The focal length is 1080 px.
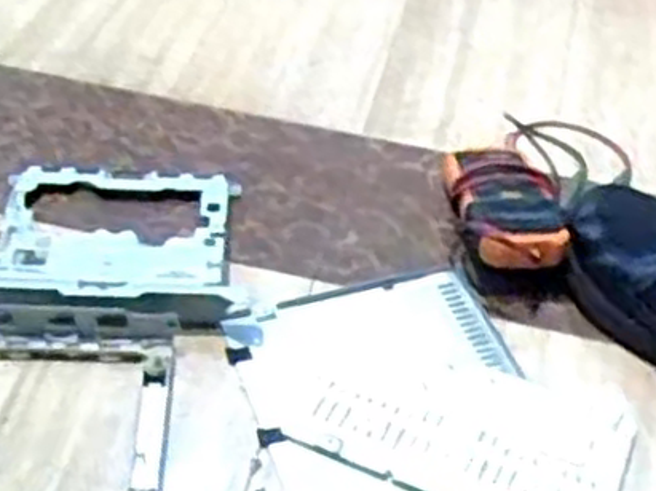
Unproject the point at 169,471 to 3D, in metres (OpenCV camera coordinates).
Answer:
(-0.083, 0.119, 0.571)

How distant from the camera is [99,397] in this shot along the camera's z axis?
2.015 feet

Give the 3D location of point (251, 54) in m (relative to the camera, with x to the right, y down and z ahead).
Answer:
(-0.061, -0.152, 0.867)

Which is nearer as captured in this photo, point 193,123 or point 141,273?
point 141,273

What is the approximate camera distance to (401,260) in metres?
0.702

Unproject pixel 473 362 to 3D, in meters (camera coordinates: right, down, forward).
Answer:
(0.087, 0.070, 0.649)

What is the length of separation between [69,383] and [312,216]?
203 mm

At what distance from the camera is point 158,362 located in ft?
2.056

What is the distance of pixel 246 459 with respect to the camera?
58.5 centimetres

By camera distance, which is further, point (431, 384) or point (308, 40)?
point (308, 40)

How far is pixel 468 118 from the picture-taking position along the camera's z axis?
822 mm

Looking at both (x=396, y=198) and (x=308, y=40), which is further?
(x=308, y=40)

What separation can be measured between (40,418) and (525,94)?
452 millimetres

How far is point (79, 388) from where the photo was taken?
621 mm

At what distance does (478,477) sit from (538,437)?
4.5 cm

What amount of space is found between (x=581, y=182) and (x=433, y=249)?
140 millimetres

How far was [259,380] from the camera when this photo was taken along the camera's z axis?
627 mm

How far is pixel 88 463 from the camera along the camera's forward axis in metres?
0.579

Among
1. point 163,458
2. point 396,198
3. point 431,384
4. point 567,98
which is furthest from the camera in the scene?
point 567,98

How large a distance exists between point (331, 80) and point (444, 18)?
0.144 metres

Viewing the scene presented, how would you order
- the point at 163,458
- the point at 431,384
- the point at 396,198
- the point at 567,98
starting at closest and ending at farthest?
the point at 163,458 → the point at 431,384 → the point at 396,198 → the point at 567,98

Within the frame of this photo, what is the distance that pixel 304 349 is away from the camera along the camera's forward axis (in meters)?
0.647

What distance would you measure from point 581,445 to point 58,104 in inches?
17.83
